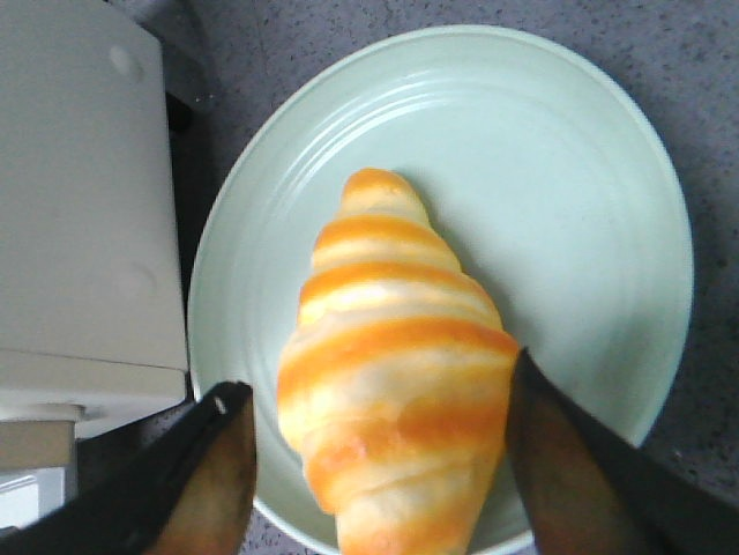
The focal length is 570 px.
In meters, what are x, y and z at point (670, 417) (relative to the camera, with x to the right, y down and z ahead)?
(0.094, 0.047, 0.177)

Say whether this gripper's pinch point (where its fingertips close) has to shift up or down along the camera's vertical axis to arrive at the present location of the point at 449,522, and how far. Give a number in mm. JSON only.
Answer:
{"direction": "down", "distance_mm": 38}

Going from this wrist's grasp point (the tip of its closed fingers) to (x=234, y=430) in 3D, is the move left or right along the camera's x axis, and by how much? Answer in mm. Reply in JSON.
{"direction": "left", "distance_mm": 27}

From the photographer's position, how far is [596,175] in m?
0.196

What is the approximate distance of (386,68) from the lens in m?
0.239

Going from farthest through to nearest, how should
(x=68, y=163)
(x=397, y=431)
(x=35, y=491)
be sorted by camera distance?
(x=35, y=491)
(x=68, y=163)
(x=397, y=431)

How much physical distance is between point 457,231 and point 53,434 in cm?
16.8

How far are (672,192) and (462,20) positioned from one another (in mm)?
131

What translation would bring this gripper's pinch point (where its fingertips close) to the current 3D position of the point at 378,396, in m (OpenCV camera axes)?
(0.000, 0.005, 0.041)

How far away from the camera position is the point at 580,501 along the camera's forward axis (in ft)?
0.265

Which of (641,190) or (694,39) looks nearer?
(641,190)

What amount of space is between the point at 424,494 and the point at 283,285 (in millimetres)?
128

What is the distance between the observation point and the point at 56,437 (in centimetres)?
21.0

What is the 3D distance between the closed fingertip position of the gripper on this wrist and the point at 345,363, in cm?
4.8

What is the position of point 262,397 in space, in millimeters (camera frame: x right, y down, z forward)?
(-44, 57, 244)

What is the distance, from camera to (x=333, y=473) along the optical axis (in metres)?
0.163

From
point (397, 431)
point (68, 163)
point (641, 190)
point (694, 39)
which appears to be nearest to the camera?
point (397, 431)

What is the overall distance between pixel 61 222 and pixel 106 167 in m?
0.040

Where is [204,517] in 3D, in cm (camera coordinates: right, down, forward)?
(-2.5, 3.9, 8.9)

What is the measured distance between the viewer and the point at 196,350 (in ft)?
0.799

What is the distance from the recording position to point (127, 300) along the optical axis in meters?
0.226

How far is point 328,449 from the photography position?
0.165 m

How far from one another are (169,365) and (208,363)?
1.7 cm

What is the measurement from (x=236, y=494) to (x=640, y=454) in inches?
2.69

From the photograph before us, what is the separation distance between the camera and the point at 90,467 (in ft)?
0.980

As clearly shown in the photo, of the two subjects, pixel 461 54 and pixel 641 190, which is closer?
pixel 641 190

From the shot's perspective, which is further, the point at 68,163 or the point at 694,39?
the point at 68,163
